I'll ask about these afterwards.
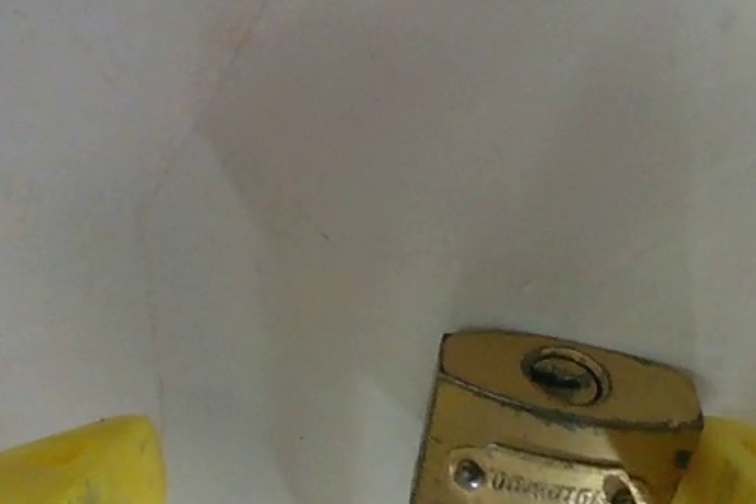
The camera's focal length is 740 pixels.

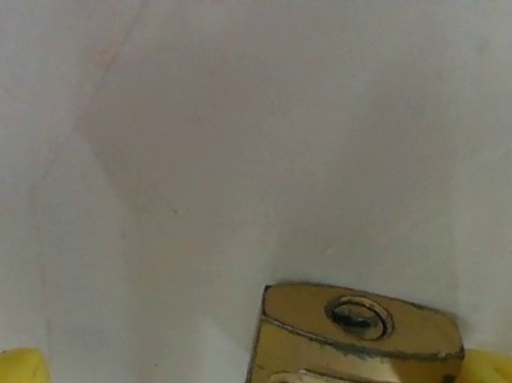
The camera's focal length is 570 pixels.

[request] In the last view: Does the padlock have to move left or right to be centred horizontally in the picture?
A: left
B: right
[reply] A: left
